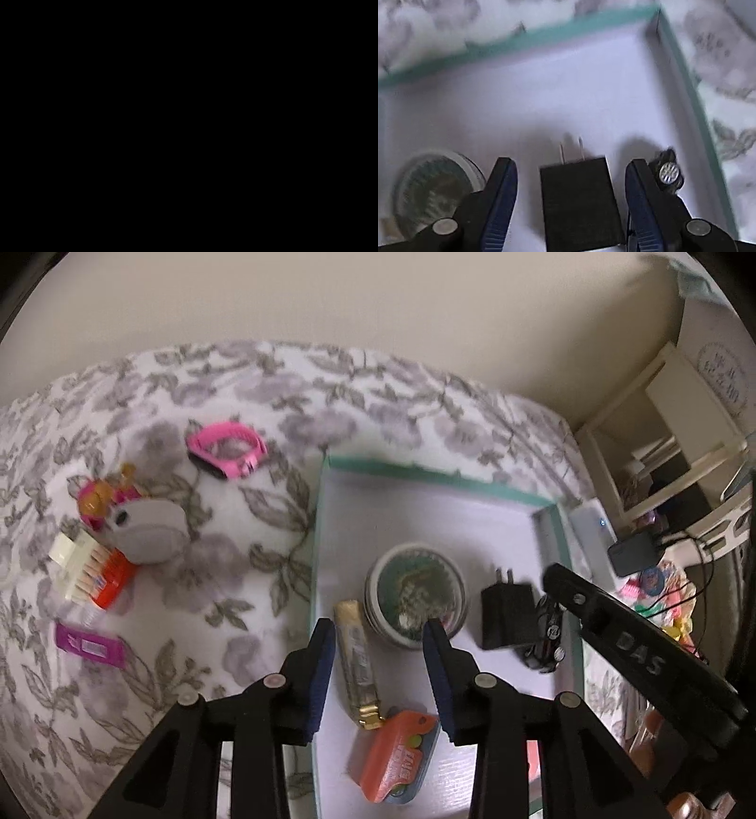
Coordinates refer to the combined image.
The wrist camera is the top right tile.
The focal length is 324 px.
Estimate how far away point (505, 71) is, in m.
0.231
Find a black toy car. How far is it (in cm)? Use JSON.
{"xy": [670, 174], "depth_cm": 15.5}
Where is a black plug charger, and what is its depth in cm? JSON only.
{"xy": [581, 205], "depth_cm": 15.9}
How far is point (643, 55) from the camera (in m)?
0.221
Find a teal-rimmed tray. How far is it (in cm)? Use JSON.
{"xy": [510, 48], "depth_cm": 21.7}
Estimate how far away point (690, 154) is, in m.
0.188
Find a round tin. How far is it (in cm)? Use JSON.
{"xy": [431, 190], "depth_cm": 17.5}
